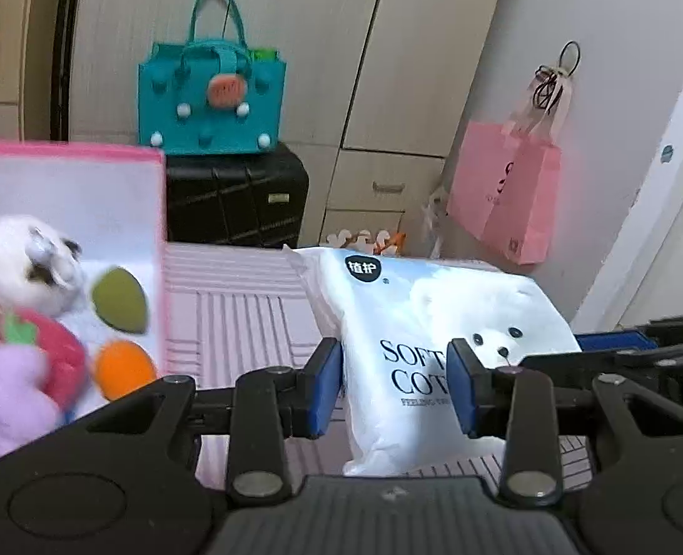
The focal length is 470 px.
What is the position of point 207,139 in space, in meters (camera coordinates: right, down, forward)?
(-0.281, -0.278, 0.906)

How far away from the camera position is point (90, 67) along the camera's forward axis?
2.851 ft

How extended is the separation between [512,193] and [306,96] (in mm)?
553

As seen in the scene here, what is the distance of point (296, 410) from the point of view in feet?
0.349

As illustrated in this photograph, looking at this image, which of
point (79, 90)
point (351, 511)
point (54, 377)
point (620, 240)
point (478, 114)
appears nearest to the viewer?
point (351, 511)

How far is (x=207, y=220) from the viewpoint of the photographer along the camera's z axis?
95.3 centimetres

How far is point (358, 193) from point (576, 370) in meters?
1.206

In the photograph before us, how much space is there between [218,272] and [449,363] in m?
0.314

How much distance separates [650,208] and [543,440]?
34.95 inches

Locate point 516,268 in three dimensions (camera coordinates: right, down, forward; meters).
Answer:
(0.415, -0.019, 1.060)

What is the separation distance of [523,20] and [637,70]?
44.0 centimetres

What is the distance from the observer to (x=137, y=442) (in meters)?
0.072

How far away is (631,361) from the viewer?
14.1 cm

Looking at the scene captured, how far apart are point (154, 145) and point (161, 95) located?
0.105m

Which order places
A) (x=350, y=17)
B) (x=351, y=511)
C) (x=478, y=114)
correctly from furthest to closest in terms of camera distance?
(x=478, y=114)
(x=350, y=17)
(x=351, y=511)

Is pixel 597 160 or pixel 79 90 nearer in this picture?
pixel 597 160

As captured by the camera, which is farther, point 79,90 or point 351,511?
point 79,90

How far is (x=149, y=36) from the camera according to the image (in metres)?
0.878

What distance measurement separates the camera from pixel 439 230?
4.353ft

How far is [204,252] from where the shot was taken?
0.440 m

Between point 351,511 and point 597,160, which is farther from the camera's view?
point 597,160

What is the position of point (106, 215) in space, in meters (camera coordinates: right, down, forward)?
(-0.200, -0.048, 0.356)

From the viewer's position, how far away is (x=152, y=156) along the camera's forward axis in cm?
34.2
